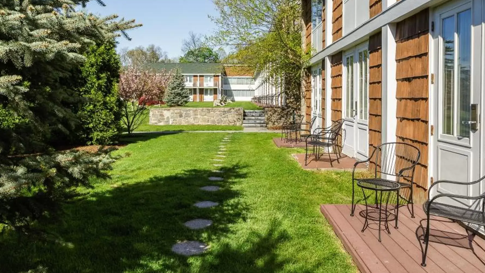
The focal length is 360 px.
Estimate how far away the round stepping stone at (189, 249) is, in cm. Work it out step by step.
Edge pixels: (171, 248), (207, 248)
Real span: about 37.2 cm
Span in pixels = 207 - 171 = 36 px
Distance = focal length * real span / span in pixels = 360 * 37.2 / 36 = 372.0 cm
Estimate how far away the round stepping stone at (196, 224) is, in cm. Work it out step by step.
Edge pixels: (184, 224), (211, 224)
Real span: about 33.9 cm
Span in pixels = 211 - 184 = 27 px
Distance = focal length * real span / span in pixels = 360 * 33.9 / 27 = 452.0 cm
